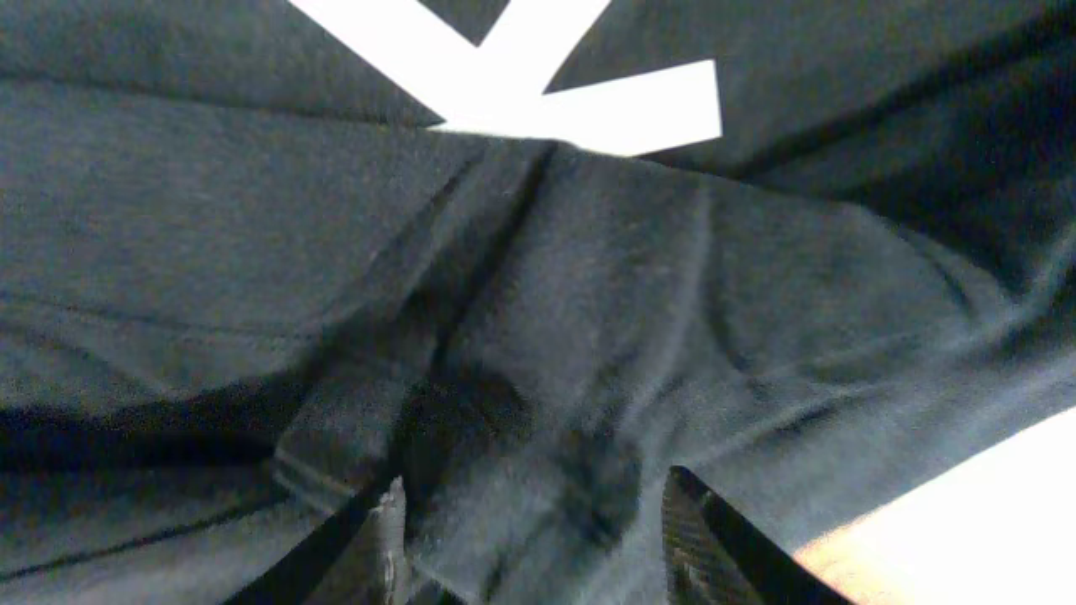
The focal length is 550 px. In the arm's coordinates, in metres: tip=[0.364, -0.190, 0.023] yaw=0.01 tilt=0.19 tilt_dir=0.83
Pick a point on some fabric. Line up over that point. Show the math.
Fabric: pixel (522, 320)
Spot straight below the gripper: (519, 415)
Error right in the picture ~ 0.000 m
Error up in the picture ~ 0.022 m
Picture right, in the arm's axes = (cos(yaw), sin(yaw)) = (cos(0.01), sin(0.01)) = (1.000, 0.010)
Picture up, in the arm's axes = (-sin(yaw), cos(yaw)) = (-0.010, 1.000)
Move = error right * picture right + error up * picture up = 0.000 * (1.000, 0.010) + 0.022 * (-0.010, 1.000) = (0.000, 0.022) m
New position = tip + move = (0.364, -0.190) + (0.000, 0.022) = (0.364, -0.168) m
Length of the move = sqrt(0.000**2 + 0.022**2) = 0.022 m
Lined up to begin with (within 0.02 m)? 0.022 >= 0.02, so no
